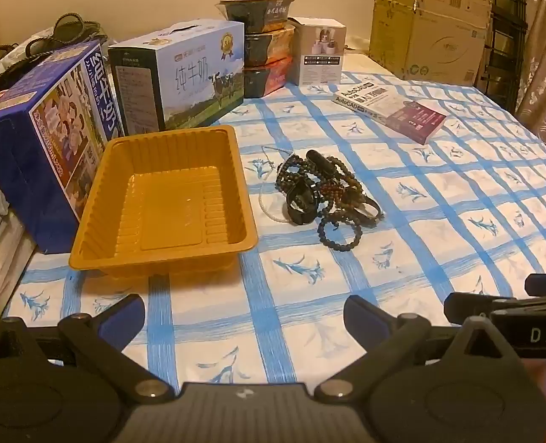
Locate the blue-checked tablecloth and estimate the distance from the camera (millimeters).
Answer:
(442, 224), 450 millimeters

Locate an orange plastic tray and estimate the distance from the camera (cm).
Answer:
(168, 198), 45.7 cm

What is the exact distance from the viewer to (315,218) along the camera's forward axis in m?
0.446

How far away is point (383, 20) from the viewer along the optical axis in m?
0.944

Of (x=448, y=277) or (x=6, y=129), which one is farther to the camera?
(x=448, y=277)

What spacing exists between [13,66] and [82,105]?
0.654 m

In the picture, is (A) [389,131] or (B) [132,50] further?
(A) [389,131]

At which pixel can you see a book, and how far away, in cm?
[392, 108], 70.3 cm

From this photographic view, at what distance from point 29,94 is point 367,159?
54.2 cm

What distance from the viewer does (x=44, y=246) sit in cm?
35.5

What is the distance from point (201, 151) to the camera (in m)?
0.499

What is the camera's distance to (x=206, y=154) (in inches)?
19.81

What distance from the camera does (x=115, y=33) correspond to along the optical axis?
1.018 meters

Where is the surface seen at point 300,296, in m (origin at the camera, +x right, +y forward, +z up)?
(0.032, 0.349, -0.085)

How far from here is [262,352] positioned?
0.299 meters

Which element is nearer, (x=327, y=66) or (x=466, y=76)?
(x=327, y=66)

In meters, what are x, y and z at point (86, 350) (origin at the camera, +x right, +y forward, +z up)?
(-0.045, 0.062, -0.032)

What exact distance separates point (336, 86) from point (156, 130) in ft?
1.754

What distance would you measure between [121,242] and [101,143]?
0.173 meters

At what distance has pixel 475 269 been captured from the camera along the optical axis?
38.8 centimetres
